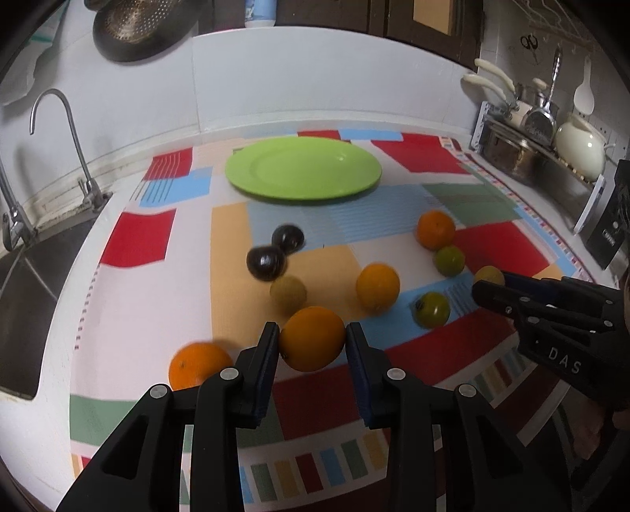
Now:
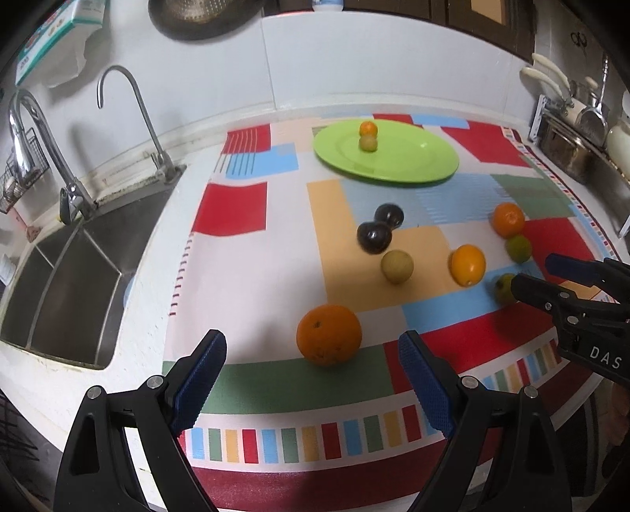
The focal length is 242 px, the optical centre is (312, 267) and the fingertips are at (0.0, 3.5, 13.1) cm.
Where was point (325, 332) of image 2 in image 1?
[189, 374]
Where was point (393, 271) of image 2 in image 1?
[282, 299]
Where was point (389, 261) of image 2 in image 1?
[277, 289]
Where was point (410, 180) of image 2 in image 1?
[323, 197]
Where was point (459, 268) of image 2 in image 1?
[364, 291]
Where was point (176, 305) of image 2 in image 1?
[79, 338]
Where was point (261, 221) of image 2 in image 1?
[162, 250]
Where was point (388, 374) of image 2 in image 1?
[276, 418]
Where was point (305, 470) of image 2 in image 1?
out of view
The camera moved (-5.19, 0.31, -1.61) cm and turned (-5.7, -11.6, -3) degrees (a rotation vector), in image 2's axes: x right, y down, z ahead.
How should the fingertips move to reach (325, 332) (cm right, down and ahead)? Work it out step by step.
Same point in image 1: (189, 374)
Lens distortion: too large to triangulate
Estimated depth ≈ 13.8 cm
Right of the camera = (x - centre x) · depth / focal length = (325 - 312) · 13.8 / 242 = 0.7 cm
Down from the camera = (y - centre y) · depth / focal length = (332 - 267) · 13.8 / 242 = 3.7 cm
Offset = (right, down, depth) - fingertips = (0.7, 3.7, 13.8) - (0.0, 3.5, 13.1) = (0.7, 0.2, 0.7) cm
Would the fingertips close on that exact spot? maybe
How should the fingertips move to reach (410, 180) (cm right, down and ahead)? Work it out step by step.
Same point in image 1: (323, 197)
Lens distortion: too large to triangulate
Estimated depth ≈ 25.0 cm
Right of the camera ≈ 11.3 cm
Down from the camera ≈ -9.9 cm
Offset = (right, down, depth) - fingertips = (11.3, -9.9, 25.0) - (0.0, 3.5, 13.1) = (11.3, -13.4, 11.9) cm
Would the fingertips close on that exact spot? no
